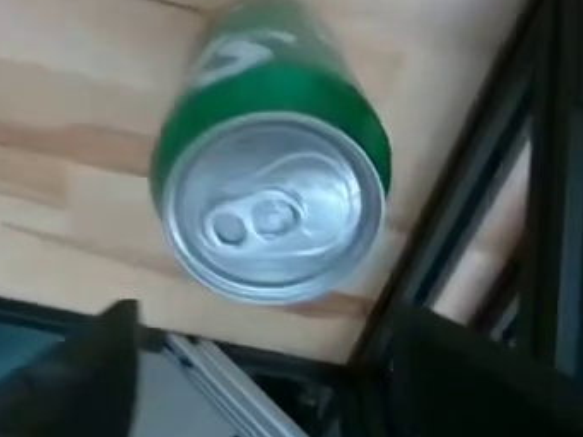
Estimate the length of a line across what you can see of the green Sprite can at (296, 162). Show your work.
Physical size ≈ 5.6 cm
Edge pixels: (172, 111), (385, 199)
Apparent size = √((385 − 172)² + (199 − 111)²) = 230 px
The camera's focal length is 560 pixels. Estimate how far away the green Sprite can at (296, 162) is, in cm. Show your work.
Distance from the camera = focal length × physical size / apparent size = 560 × 5.6 / 230 = 13.6 cm
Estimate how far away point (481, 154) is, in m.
0.235
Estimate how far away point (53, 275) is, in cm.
30.9
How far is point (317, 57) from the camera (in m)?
0.145
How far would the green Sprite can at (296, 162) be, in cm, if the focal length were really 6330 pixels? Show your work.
Distance from the camera = focal length × physical size / apparent size = 6330 × 5.6 / 230 = 154.1 cm
